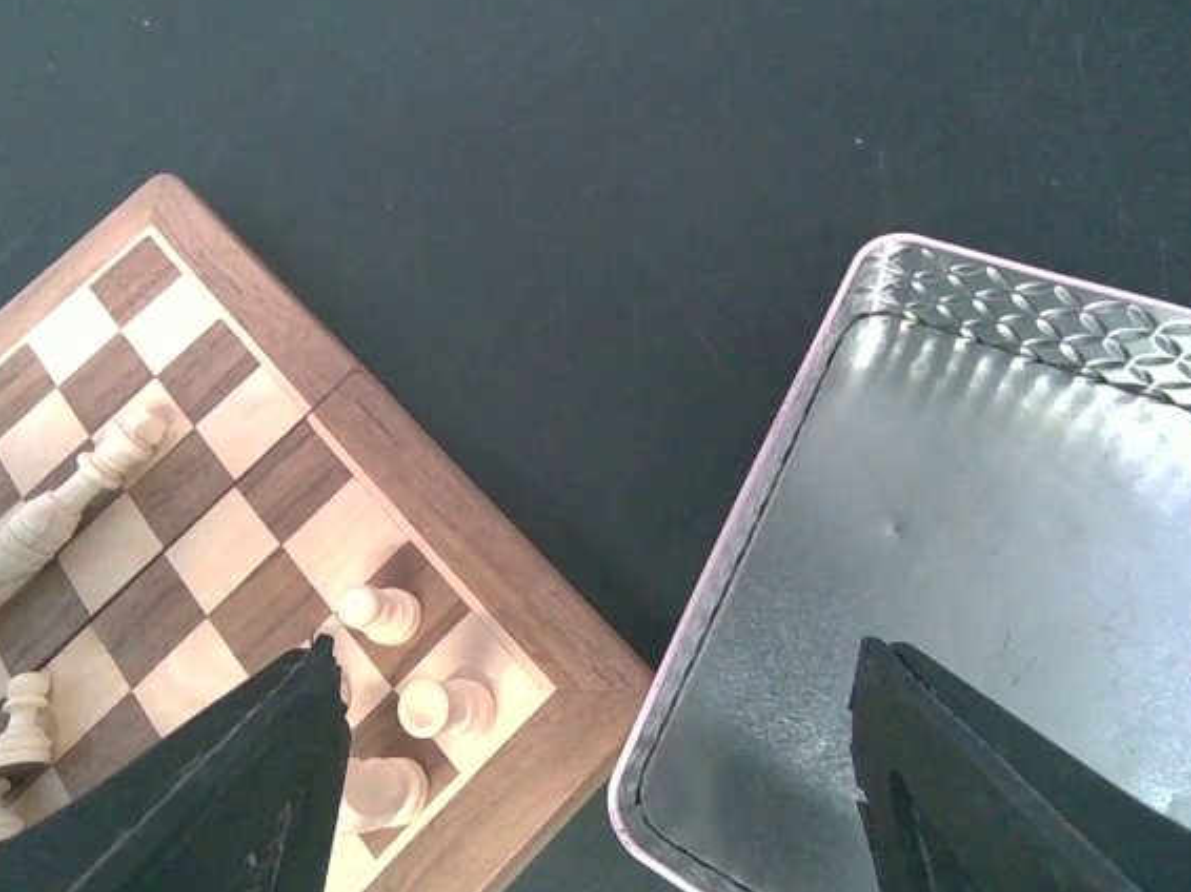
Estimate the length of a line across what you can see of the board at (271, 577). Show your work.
Real span ~ 16.2 cm
Opposite edges: (22, 813), (424, 433)
Span in the image = sqrt((424 - 22)**2 + (813 - 433)**2) = 553 px
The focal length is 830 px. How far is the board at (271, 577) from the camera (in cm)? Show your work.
Depth = focal length * real span / span in the image = 830 * 16.2 / 553 = 24.3 cm
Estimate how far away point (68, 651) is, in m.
0.256
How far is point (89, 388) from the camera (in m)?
0.297
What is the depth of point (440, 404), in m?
0.289
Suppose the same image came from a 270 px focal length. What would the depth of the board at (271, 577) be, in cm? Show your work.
Depth = focal length * real span / span in the image = 270 * 16.2 / 553 = 7.9 cm
